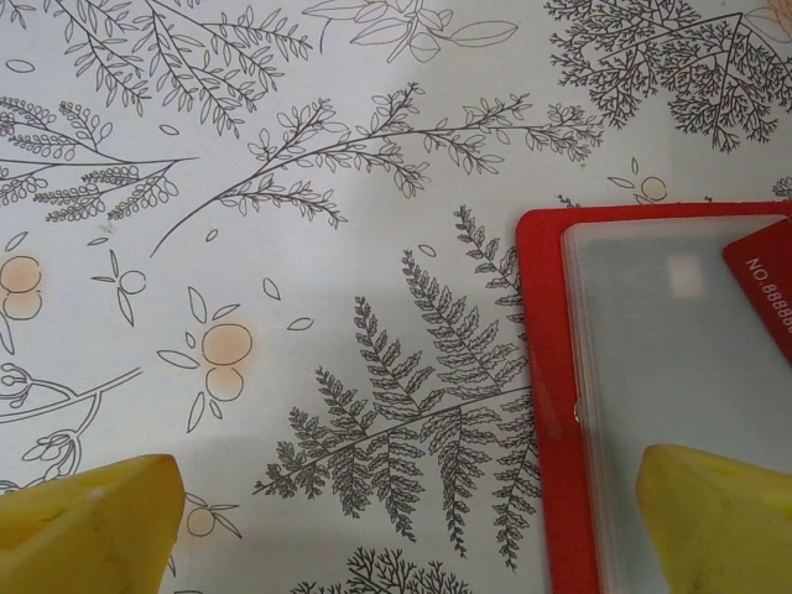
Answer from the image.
fingertips to the red credit card located at (x=757, y=259), full move in tool frame pls
Give it in cm. Use a full sentence. The fingertips will meet the red credit card located at (x=757, y=259) after a gripper-frame move of 9.0 centimetres to the right, 2.7 centimetres up and 4.6 centimetres forward.
